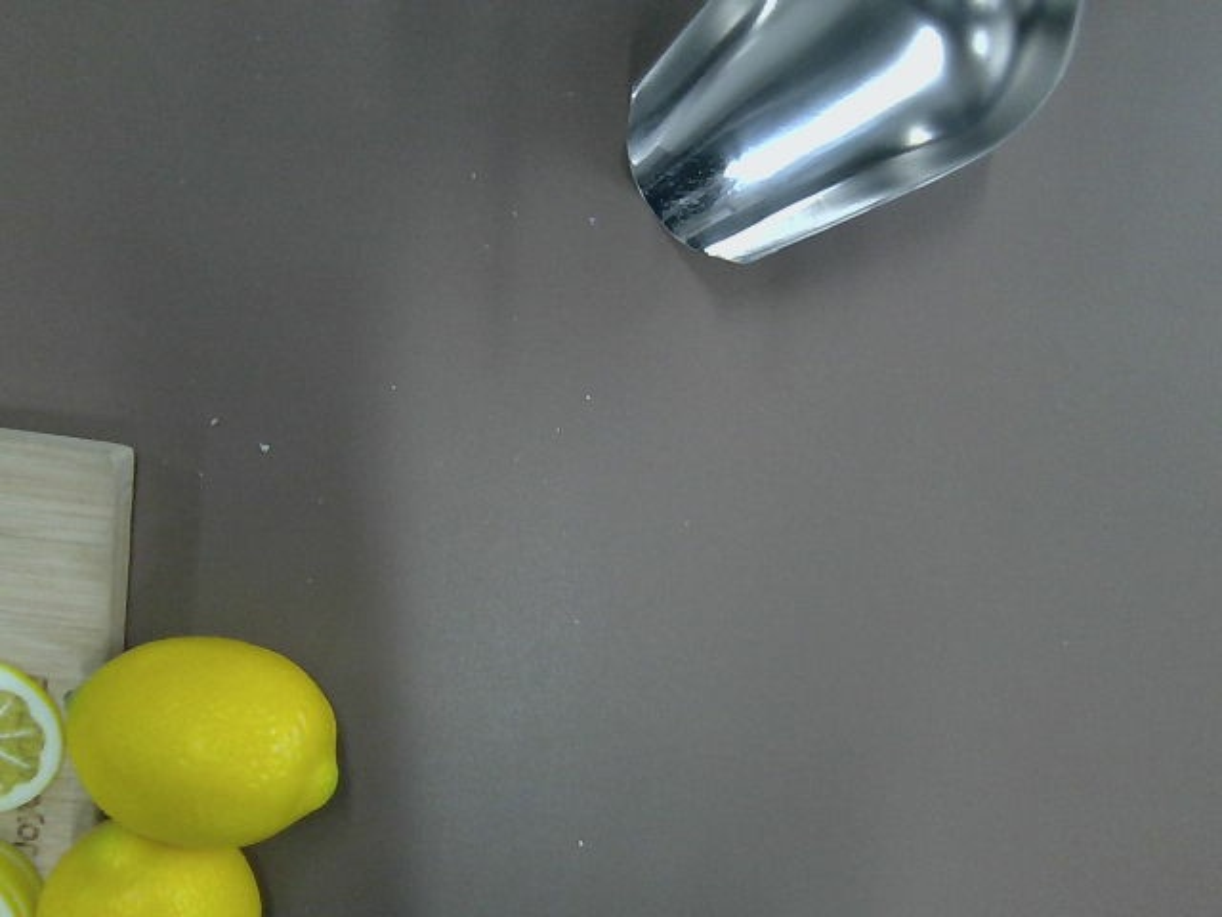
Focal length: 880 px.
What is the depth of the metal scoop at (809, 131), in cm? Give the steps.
Physical size ≈ 12.9 cm
Opposite edges: (627, 131), (1014, 131)
Size in the image = 1014 − 627 = 387 px
Depth = focal length × physical size ÷ size in the image = 880 × 12.9 ÷ 387 = 29.3 cm
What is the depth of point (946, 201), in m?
0.326
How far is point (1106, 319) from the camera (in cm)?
33.8
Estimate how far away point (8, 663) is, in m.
0.313
